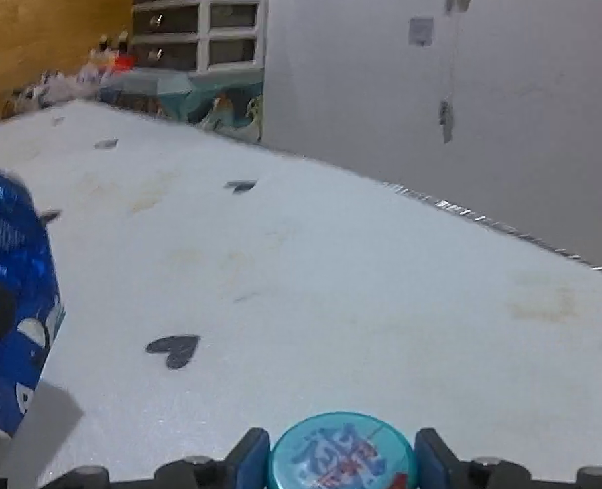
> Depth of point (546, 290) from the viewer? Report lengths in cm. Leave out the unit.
28.6
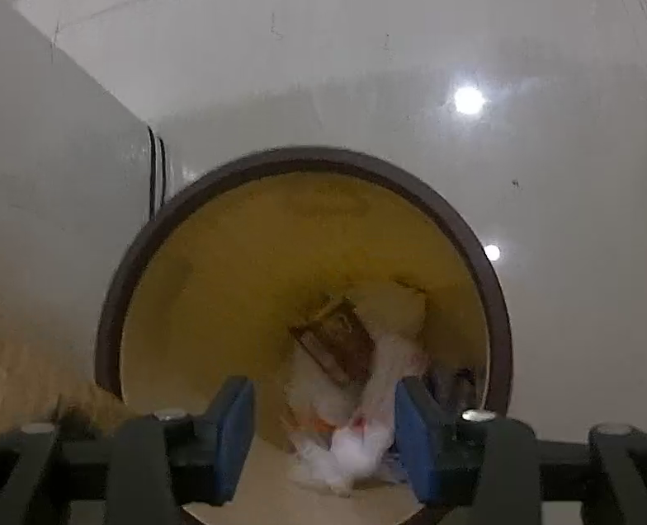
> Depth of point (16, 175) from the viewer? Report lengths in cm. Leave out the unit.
44.2
